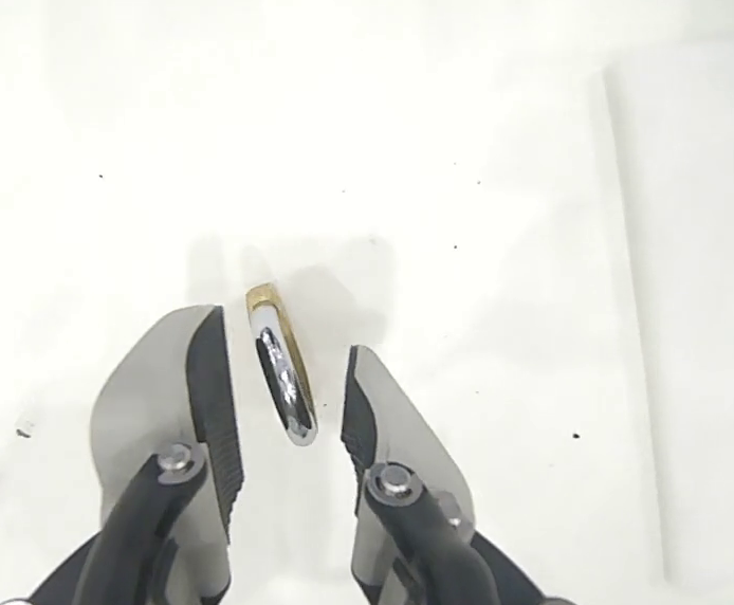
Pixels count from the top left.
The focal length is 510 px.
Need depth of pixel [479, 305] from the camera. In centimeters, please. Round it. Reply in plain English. The estimated depth of pixel [479, 305] from the camera is 18 centimeters.
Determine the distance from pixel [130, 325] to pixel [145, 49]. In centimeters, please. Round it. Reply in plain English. The straight-line distance between pixel [130, 325] and pixel [145, 49] is 9 centimeters.
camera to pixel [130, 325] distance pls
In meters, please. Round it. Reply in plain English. Pixel [130, 325] lies at roughly 0.16 meters from the camera.
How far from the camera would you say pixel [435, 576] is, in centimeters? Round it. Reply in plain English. In this image, the depth of pixel [435, 576] is roughly 7 centimeters.
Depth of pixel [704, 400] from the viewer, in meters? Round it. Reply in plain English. The distance between the lens and pixel [704, 400] is 0.20 meters.
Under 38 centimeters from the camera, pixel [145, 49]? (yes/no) Yes.
